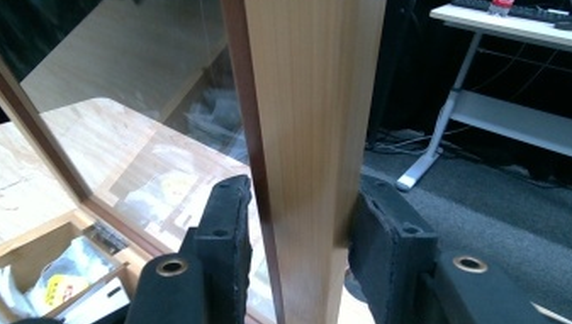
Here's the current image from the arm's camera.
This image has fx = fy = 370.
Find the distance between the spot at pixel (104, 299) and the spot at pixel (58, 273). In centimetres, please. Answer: 5.1 cm
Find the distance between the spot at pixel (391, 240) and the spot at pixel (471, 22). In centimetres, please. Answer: 151.6 cm
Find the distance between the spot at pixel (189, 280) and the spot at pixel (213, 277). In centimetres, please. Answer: 1.0 cm
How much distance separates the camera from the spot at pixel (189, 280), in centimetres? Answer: 6.2 cm
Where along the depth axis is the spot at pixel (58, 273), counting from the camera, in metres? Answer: 0.254 m
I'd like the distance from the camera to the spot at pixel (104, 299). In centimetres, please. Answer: 23.2 cm
